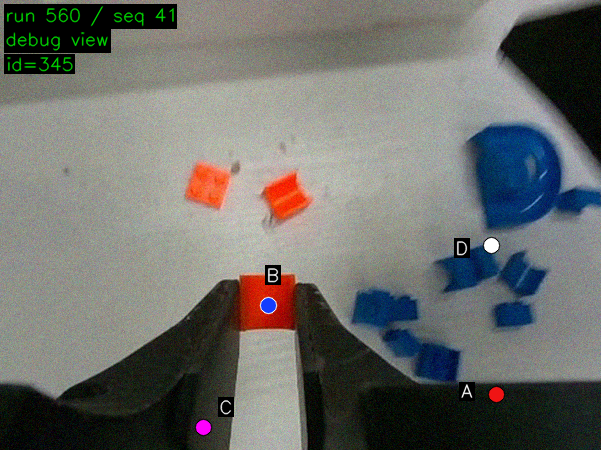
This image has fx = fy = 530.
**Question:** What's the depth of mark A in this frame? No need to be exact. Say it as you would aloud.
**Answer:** three centimetres

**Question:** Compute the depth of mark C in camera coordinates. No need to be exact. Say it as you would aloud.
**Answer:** ten centimetres

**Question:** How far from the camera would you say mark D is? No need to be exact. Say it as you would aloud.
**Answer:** twenty-five centimetres

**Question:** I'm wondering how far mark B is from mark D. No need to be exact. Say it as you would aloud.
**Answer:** fifteen centimetres

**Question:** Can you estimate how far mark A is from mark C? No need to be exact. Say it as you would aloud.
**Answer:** eight centimetres

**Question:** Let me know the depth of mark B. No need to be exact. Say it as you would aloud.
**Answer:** fifteen centimetres

